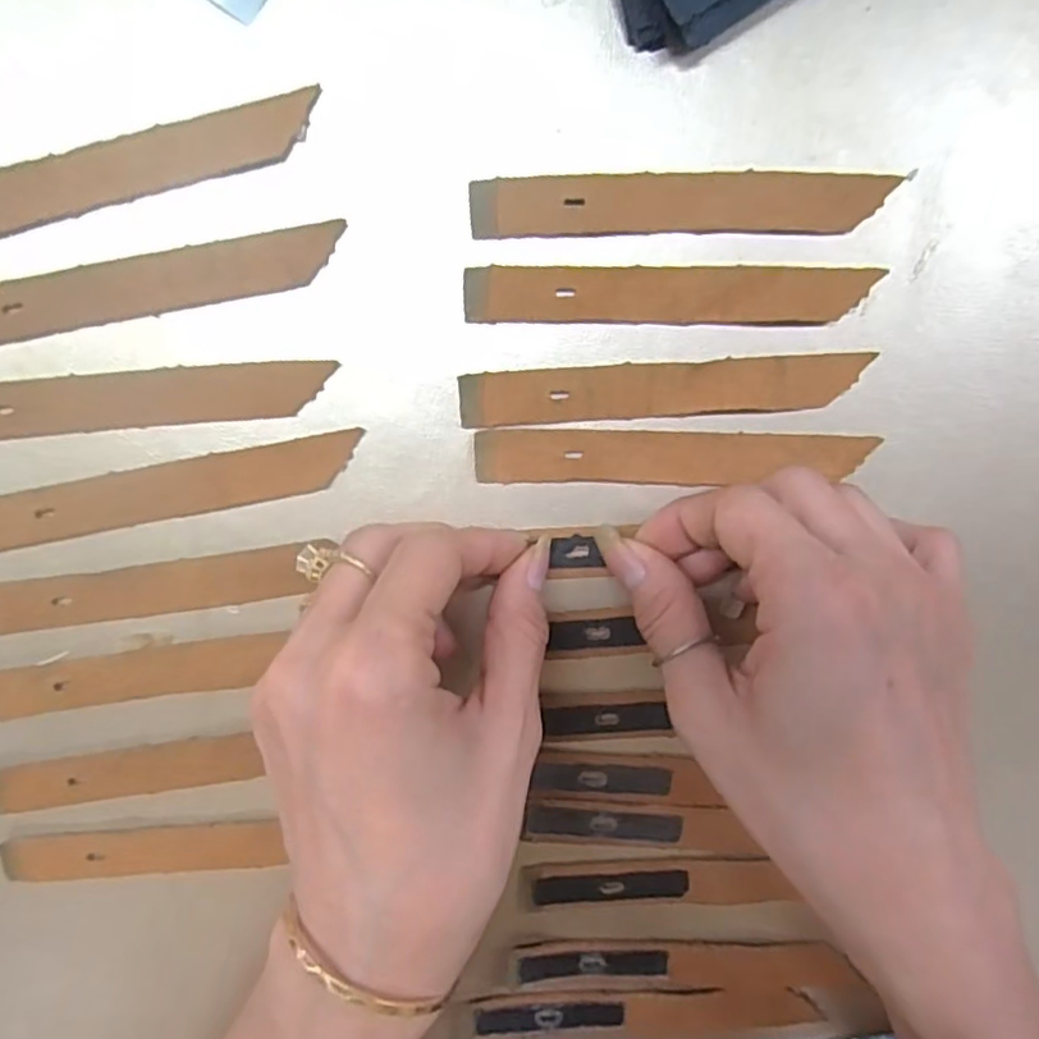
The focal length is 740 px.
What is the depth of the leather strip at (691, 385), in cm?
23.0
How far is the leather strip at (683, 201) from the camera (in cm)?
22.2
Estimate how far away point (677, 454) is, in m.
0.232
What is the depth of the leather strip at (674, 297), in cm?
22.5
